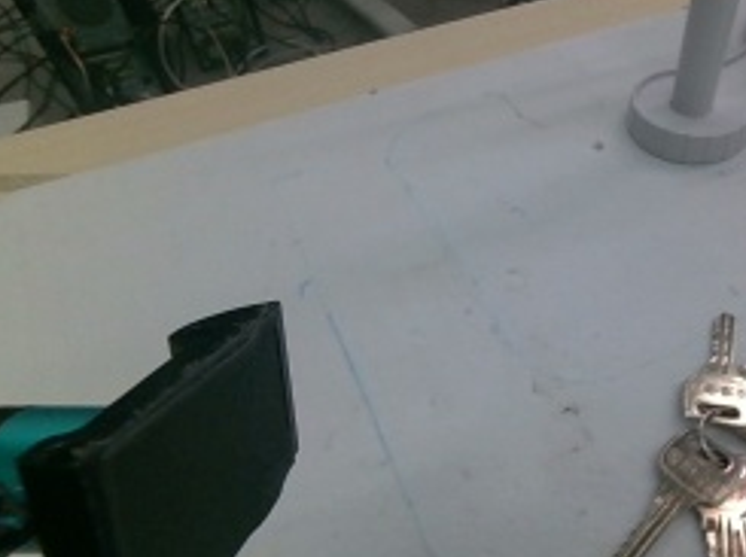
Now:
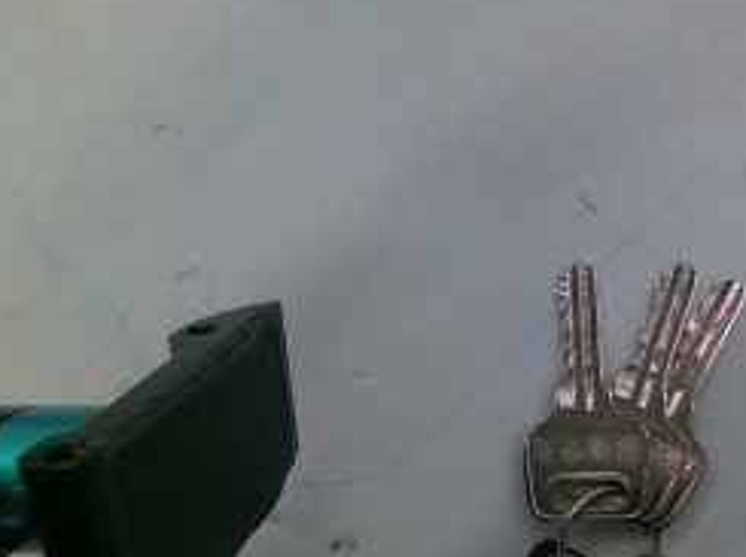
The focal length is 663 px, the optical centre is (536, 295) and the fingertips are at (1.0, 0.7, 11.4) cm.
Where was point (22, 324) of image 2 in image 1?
[424, 273]
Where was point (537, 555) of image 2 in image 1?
[683, 435]
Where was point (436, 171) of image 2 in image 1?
[655, 260]
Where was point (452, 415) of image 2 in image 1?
[644, 364]
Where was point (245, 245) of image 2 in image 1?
[547, 267]
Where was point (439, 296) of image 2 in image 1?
[647, 312]
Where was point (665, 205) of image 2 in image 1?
out of view
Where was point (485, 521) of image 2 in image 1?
[654, 418]
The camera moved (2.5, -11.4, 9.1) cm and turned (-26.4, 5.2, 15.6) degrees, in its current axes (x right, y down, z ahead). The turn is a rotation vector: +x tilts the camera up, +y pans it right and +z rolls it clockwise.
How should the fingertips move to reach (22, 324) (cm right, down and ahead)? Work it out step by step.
Same point in image 1: (424, 273)
Lens distortion: small
Without the rotation = (424, 273) rotated by (26.4, -5.2, -15.6) degrees = (295, -15)
Disparity in y = -15 - 324 = -339 px
Pixels from centre = -15 - 295 = -310 px
Depth = (focal length * move down - pixels from centre * move ahead) / disparity = (663 * (-11.4) - (-310) * 9.1) / (-339) = (-7558.2 - (-2821)) / (-339) = -4737.2 / (-339) = 14.0 cm
Right of the camera = (x - centre x) * depth / focal length = (22 - 536) * 14.0 / 663 = -10.9 cm
Down from the camera = (y - centre y) * depth / focal length = (324 - 295) * 14.0 / 663 = 0.6 cm
Offset = (right, down, depth) - fingertips = (-10.9, 0.6, 14.0) - (1.0, 0.7, 11.4) = (-11.9, -0.1, 2.6) cm
Is that point where the fingertips would close? no
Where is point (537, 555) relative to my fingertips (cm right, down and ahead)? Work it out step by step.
Same point in image 1: (683, 435)
Lens distortion: small
Without the rotation = (683, 435) rotated by (26.4, -5.2, -15.6) degrees = (613, 90)
Disparity in y = 90 - 555 = -465 px
Pixels from centre = 90 - 295 = -205 px
Depth = (focal length * move down - pixels from centre * move ahead) / disparity = (663 * (-11.4) - (-205) * 9.1) / (-465) = (-7558.2 - (-1865.5)) / (-465) = -5692.7 / (-465) = 12.2 cm
Right of the camera = (x - centre x) * depth / focal length = (537 - 536) * 12.2 / 663 = 0.0 cm
Down from the camera = (y - centre y) * depth / focal length = (555 - 295) * 12.2 / 663 = 4.8 cm
Offset = (right, down, depth) - fingertips = (0.0, 4.8, 12.2) - (1.0, 0.7, 11.4) = (-1.0, 4.1, 0.8) cm
Is that point where the fingertips would close? no
